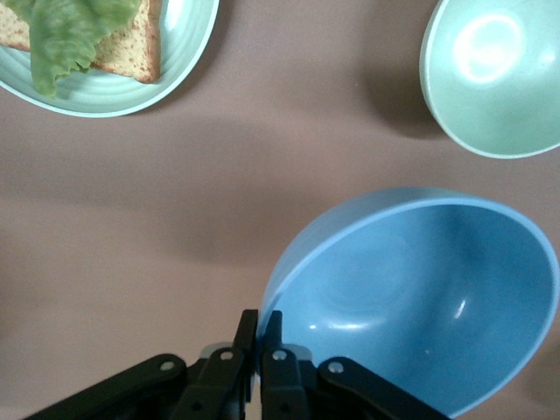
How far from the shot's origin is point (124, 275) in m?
0.339

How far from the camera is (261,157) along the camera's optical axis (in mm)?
288

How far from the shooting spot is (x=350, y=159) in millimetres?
288

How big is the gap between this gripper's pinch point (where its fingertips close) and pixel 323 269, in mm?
51

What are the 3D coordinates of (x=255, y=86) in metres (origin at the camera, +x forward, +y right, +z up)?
(0.263, -0.022, 0.099)

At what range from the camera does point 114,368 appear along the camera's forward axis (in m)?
0.397

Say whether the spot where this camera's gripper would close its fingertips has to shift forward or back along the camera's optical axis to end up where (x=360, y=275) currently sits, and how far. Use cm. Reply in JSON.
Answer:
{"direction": "forward", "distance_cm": 2.7}

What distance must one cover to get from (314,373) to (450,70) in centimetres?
23.3

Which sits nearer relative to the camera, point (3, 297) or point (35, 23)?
point (35, 23)

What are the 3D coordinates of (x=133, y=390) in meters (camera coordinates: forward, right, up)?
(0.098, -0.043, -0.051)

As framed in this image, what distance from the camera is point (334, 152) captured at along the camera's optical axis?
0.285m

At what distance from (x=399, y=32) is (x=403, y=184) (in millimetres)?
120

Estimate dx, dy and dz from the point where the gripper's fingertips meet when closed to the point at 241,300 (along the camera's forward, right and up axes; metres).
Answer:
(0.188, -0.033, -0.028)

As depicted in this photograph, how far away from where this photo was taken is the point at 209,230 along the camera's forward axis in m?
0.317

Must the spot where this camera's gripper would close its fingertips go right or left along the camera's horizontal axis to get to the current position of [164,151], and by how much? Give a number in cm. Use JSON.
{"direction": "left", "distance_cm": 9.0}

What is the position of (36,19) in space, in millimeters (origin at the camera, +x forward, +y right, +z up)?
(209, -153, 120)

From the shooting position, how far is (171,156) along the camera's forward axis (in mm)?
287

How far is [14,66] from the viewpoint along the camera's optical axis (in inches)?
9.61

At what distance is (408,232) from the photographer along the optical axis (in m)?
0.178

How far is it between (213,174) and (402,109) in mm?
165

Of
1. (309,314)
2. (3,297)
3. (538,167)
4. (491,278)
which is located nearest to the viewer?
(491,278)

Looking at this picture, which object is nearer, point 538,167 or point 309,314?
point 309,314

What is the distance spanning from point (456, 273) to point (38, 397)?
1.651ft

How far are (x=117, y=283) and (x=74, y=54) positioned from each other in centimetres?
21.7

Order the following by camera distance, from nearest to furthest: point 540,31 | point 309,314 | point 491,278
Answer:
point 491,278 → point 309,314 → point 540,31

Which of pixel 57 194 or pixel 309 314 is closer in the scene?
pixel 309 314

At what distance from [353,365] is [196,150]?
0.733ft
